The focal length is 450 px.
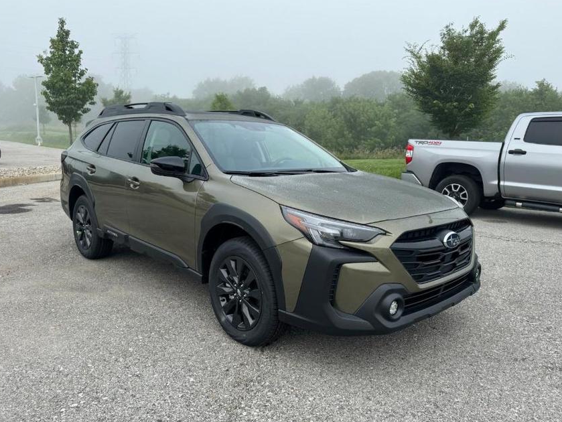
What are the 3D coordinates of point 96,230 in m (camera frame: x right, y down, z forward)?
(-2.06, 0.22, 5.01)

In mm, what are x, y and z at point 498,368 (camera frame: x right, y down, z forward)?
(1453, 1057, 3024)

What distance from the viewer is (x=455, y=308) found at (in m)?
4.00

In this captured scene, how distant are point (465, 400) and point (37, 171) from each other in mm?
14739

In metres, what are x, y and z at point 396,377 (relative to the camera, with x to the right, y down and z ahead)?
(0.74, 1.07, 2.90)

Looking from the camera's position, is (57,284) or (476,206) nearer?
(57,284)

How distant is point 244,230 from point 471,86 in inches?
817

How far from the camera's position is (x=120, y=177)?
175 inches

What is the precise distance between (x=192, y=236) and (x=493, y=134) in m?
67.6

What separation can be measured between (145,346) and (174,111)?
210 cm

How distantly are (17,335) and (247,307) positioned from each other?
5.86ft

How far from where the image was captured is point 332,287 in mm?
2728

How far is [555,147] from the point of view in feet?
24.2

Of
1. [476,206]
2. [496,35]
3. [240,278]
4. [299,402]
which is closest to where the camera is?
[299,402]

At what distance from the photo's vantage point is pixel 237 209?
3.16 m

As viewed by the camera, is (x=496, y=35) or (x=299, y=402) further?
(x=496, y=35)

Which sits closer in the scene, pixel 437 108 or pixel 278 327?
pixel 278 327

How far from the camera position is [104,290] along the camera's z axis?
4.36m

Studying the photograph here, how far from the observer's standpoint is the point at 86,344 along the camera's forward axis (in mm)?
3275

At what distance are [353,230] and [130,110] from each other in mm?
3197

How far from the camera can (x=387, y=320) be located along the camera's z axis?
8.97 feet

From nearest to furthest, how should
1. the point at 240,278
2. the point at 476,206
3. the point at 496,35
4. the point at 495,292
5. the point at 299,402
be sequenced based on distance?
the point at 299,402, the point at 240,278, the point at 495,292, the point at 476,206, the point at 496,35

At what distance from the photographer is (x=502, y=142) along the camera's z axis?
793 cm
